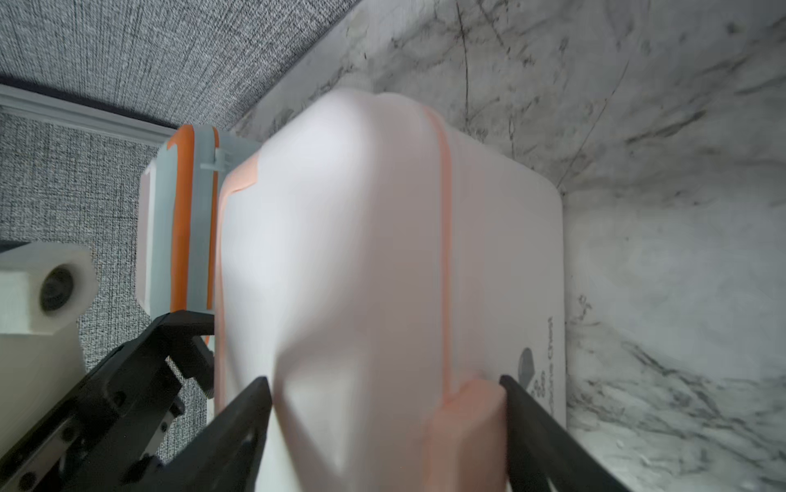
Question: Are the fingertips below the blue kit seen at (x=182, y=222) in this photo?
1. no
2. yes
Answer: 2.

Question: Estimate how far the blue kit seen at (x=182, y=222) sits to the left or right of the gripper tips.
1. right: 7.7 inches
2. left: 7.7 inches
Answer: 2.

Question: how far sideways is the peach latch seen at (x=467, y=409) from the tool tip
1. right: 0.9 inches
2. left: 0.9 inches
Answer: 1.

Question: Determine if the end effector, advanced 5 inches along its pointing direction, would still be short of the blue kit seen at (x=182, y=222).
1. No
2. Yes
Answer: 2.

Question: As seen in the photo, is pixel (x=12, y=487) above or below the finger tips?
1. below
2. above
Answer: 1.

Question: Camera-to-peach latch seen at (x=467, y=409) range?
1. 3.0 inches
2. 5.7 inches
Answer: 1.

